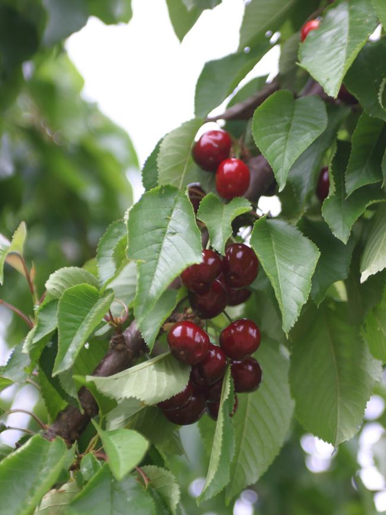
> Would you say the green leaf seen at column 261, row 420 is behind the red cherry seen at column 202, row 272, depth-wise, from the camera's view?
yes
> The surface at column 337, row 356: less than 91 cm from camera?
yes
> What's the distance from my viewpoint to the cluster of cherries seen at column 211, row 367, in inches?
20.0 in
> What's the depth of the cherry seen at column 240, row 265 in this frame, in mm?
507 mm
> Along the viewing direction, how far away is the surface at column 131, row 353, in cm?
51.2 cm
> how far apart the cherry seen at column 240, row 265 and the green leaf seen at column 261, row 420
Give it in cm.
12.7 cm
